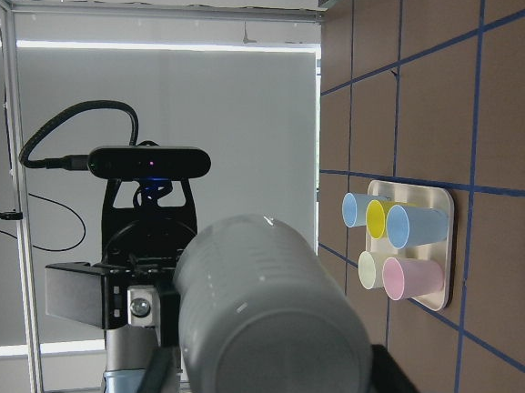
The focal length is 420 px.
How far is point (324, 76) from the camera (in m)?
1.296
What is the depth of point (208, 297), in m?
0.133
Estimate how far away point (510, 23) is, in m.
0.572
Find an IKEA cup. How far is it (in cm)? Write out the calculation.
Pixel: (408, 277)
Endpoints: (383, 278), (443, 278)
Span in the image = 443 - 383 = 60 px
Physical span: about 10.1 cm
Distance = focal length * physical span / span in the image = 420 * 10.1 / 60 = 70.7 cm
